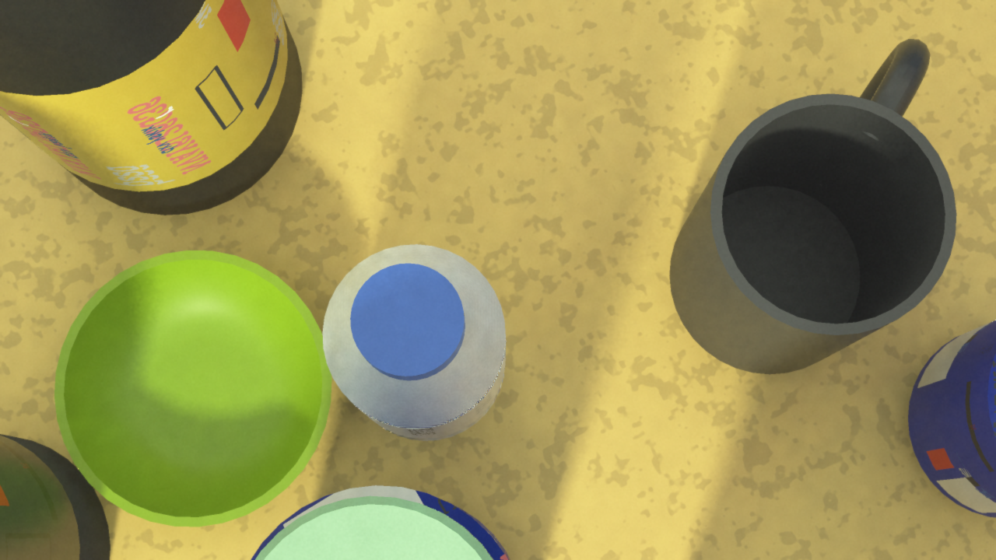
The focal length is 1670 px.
Q1. So how far is the mug at (816, 226) from the bowl at (192, 388), in inches? Just the number.
A1. 8.3

Q2. Along the viewing direction, how far away is the bottle at (416, 341), in inches? Just the number.
A2. 17.3

Q3. What is the distance between the camera and the surface at (119, 158), in inches? Just the number.
A3. 18.6

Q4. If I'm looking through this camera, how far away is the bowl at (192, 388), in inches? Just the number.
A4. 21.5

